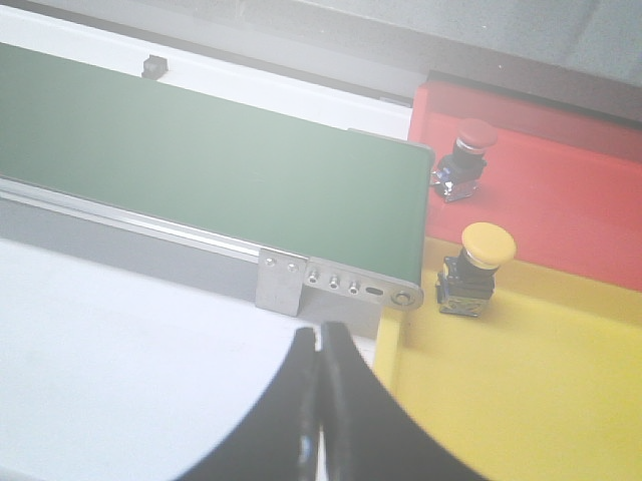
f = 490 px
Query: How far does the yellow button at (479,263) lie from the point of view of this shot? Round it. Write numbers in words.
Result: thirty-five centimetres
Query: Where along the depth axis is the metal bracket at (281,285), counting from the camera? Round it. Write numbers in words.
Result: thirty-five centimetres
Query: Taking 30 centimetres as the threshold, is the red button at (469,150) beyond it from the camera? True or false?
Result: true
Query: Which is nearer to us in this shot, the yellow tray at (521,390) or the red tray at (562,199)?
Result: the yellow tray
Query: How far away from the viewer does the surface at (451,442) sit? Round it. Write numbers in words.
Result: thirty-three centimetres
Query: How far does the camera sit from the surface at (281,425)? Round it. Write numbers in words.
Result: seven centimetres
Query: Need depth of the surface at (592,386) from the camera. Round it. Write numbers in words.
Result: thirty-seven centimetres
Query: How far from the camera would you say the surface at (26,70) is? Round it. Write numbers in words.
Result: forty-three centimetres
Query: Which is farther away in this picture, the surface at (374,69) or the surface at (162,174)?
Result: the surface at (374,69)
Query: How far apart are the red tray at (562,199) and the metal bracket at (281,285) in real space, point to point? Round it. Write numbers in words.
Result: thirty-three centimetres
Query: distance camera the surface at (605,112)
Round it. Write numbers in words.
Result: fifty-four centimetres
